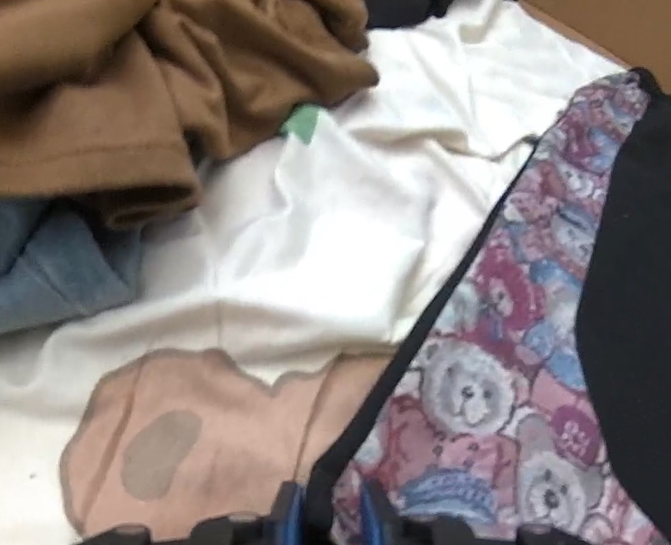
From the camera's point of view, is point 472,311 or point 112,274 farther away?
Probably point 472,311.
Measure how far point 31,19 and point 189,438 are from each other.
Approximately 14.2 cm.
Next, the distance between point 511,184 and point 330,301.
They're about 12.7 cm apart.
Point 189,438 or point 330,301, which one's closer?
It looks like point 189,438 is nearer.
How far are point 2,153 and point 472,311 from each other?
roughly 16.8 cm
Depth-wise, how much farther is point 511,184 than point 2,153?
Close to 13.1 cm.
